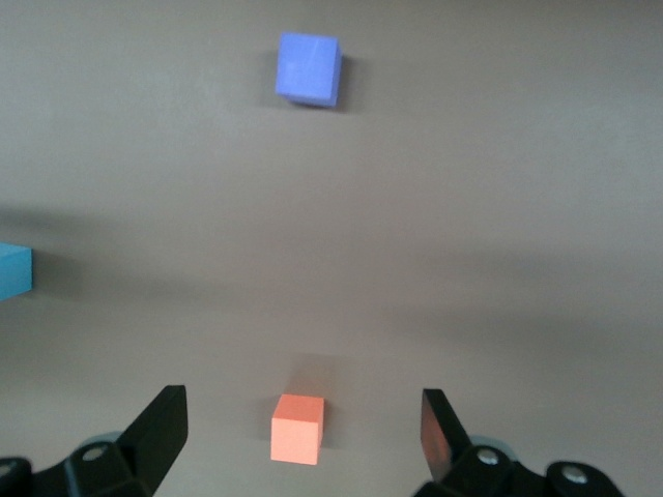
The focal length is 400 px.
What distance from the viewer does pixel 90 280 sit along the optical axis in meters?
0.555

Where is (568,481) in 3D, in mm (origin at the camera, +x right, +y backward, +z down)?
(55, -93, 54)

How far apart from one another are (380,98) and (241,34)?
7.09 inches

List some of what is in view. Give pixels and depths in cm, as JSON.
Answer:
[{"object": "orange block", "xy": [297, 427], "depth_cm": 51.1}]

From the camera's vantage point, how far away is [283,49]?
0.413 meters

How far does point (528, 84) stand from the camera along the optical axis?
1.482 ft

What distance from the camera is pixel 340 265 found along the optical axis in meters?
0.518

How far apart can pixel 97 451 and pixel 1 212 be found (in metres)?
0.598

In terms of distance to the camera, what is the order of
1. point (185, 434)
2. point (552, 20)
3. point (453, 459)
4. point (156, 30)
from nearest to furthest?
point (453, 459) → point (185, 434) → point (552, 20) → point (156, 30)

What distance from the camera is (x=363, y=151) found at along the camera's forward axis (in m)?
0.485

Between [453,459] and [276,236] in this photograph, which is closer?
[453,459]

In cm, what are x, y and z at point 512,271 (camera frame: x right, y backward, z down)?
(22.3, -50.0, 2.7)

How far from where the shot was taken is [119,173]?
20.38 inches

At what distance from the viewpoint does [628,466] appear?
0.541 meters

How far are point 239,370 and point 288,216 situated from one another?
0.231 meters

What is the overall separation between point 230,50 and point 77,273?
1.207 ft

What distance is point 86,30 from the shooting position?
0.483m

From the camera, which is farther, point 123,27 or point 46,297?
point 46,297
